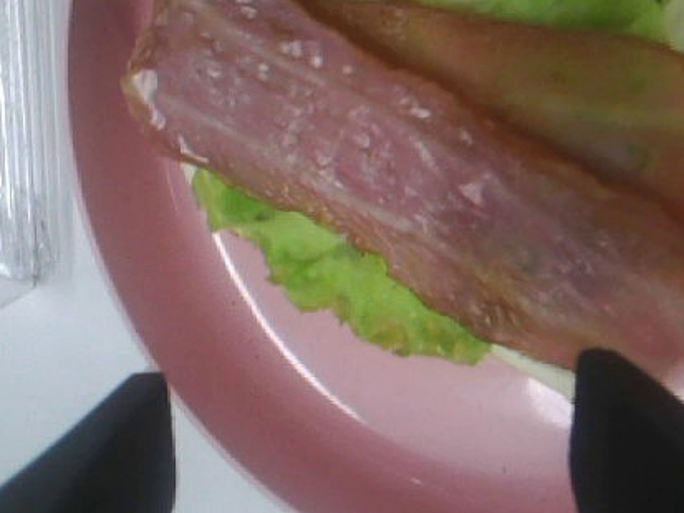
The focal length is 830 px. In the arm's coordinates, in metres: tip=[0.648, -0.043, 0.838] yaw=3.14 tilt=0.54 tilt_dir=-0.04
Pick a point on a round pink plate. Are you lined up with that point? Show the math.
Round pink plate: pixel (428, 460)
Where the gripper would land: (493, 284)
Gap right in the picture ≈ -0.022 m
Gap up in the picture ≈ -0.065 m
Picture right, in the arm's axes = (cos(yaw), sin(yaw)) = (cos(3.14), sin(3.14)) = (-1.000, 0.002)
Picture up, in the arm's axes = (-sin(yaw), cos(yaw)) = (-0.002, -1.000)
Move = gap right × picture right + gap up × picture up = -0.022 × (-1.000, 0.002) + (-0.065) × (-0.002, -1.000) = (0.022, 0.065) m
New position = tip + move = (0.648, -0.043) + (0.022, 0.065) = (0.670, 0.022) m
Distance to move = √(0.022² + 0.065²) = 0.069 m
Lined up (within 0.02 m)? 0.069 ≥ 0.02, so no
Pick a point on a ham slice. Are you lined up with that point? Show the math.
Ham slice: pixel (557, 262)
Where the gripper would land: (493, 284)
Gap right in the picture ≈ 0.012 m
Gap up in the picture ≈ 0.007 m
Picture right, in the arm's axes = (cos(yaw), sin(yaw)) = (cos(3.14), sin(3.14)) = (-1.000, 0.002)
Picture up, in the arm's axes = (-sin(yaw), cos(yaw)) = (-0.002, -1.000)
Move = gap right × picture right + gap up × picture up = 0.012 × (-1.000, 0.002) + 0.007 × (-0.002, -1.000) = (-0.012, -0.007) m
New position = tip + move = (0.648, -0.043) + (-0.012, -0.007) = (0.636, -0.050) m
Distance to move = √((-0.012)² + (-0.007)²) = 0.014 m
Lined up (within 0.02 m)? 0.014 < 0.02, so yes
